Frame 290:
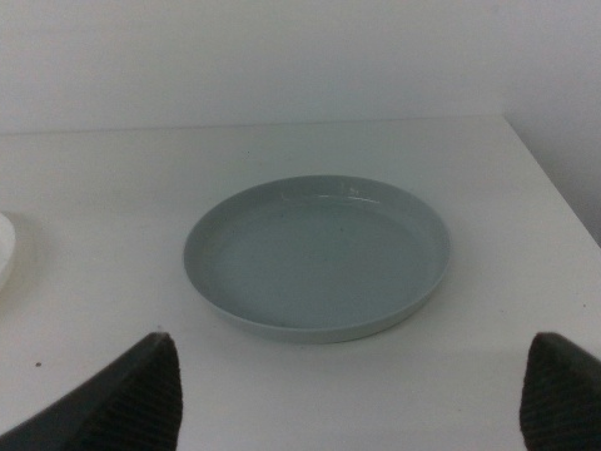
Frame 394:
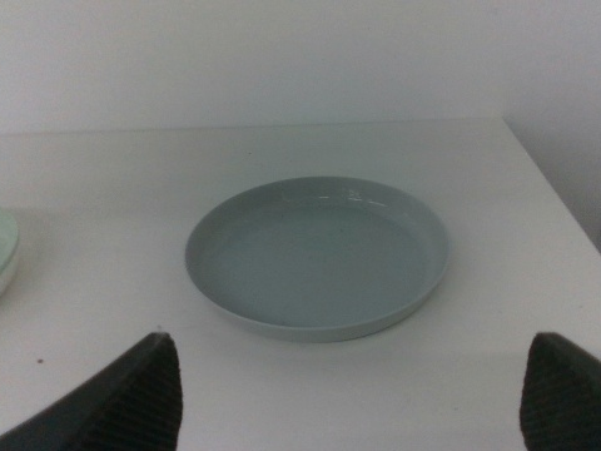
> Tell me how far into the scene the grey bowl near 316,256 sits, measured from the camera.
16.0 inches
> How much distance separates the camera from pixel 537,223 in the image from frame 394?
17.2 inches
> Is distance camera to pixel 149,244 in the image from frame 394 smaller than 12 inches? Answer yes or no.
No
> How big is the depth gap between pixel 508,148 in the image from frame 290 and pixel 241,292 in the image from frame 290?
6.9 inches
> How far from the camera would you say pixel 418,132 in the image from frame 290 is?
23.4 inches
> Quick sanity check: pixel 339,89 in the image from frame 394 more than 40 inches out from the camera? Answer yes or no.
No
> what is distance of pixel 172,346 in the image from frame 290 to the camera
4.5 inches
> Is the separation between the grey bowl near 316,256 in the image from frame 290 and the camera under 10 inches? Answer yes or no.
No
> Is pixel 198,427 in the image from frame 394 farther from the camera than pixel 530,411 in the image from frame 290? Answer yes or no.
Yes
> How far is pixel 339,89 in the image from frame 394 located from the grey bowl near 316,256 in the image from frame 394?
10.3 inches
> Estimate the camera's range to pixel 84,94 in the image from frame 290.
24.1 inches
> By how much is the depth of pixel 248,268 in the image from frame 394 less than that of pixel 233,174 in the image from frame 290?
5.2 inches
